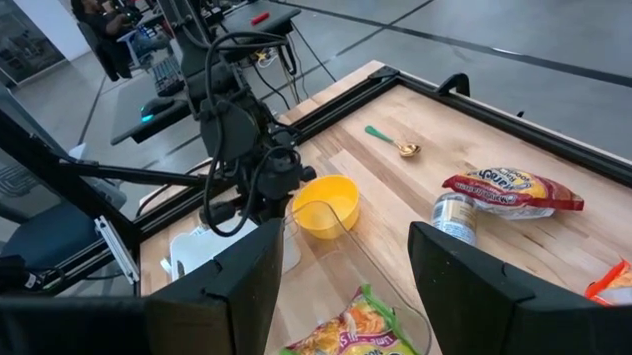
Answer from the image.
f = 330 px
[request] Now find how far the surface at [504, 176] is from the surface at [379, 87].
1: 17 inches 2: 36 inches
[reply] 1
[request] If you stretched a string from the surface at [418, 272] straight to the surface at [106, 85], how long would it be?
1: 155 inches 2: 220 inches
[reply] 2
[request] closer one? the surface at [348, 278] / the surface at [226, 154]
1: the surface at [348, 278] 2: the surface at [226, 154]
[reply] 2
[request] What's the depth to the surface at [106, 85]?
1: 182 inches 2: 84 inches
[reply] 1
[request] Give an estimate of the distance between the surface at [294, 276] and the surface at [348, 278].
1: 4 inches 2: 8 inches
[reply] 1
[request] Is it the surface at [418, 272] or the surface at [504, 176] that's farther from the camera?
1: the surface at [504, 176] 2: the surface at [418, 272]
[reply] 1
